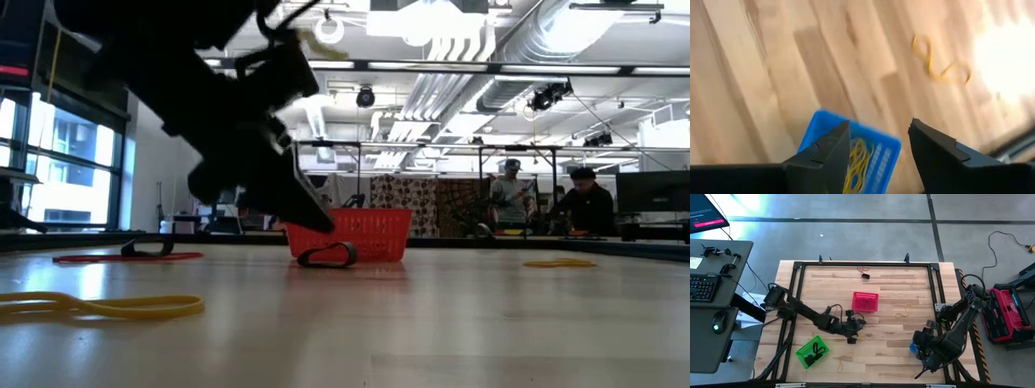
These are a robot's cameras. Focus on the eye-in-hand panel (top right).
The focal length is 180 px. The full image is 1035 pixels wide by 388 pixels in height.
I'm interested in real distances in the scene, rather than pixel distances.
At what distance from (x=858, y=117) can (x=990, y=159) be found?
0.213m

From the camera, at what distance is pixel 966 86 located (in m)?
0.315

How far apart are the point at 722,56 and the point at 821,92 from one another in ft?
0.436

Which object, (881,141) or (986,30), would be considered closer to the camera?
(881,141)

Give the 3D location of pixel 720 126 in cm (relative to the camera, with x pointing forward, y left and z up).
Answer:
(22.2, 18.6, -3.7)

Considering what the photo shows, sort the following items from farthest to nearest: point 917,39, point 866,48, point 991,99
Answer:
point 991,99, point 917,39, point 866,48

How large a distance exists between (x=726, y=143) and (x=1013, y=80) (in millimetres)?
495

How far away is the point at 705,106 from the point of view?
21.8 cm

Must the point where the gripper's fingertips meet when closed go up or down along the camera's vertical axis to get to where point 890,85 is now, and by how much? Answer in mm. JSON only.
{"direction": "up", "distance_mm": 37}

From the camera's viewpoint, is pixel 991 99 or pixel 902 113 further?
pixel 991 99

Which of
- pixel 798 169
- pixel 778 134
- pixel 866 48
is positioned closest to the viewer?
pixel 798 169

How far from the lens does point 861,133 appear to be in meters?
0.252

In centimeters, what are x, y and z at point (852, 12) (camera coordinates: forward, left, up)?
(26.8, 2.2, 13.0)

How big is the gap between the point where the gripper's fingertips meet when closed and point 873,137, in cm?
13.2

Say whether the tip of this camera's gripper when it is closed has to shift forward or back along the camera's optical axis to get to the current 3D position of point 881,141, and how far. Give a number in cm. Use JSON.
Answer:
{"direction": "forward", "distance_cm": 13.0}

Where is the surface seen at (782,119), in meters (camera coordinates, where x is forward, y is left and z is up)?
(0.240, 0.114, -0.031)

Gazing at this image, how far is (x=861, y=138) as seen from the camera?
0.852ft

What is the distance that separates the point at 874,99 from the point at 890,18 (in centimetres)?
13.5

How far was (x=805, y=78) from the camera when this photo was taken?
248 mm

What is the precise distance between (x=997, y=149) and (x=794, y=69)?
38.3 centimetres

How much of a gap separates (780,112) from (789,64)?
0.067 meters

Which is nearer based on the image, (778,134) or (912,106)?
(778,134)

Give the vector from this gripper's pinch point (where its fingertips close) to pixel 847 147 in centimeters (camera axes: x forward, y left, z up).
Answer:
(-1.9, 2.0, -0.7)

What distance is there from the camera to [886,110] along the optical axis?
0.277 m

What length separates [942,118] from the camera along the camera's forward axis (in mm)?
301

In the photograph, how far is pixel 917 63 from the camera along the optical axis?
0.961 feet

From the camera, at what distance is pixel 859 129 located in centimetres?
21.9
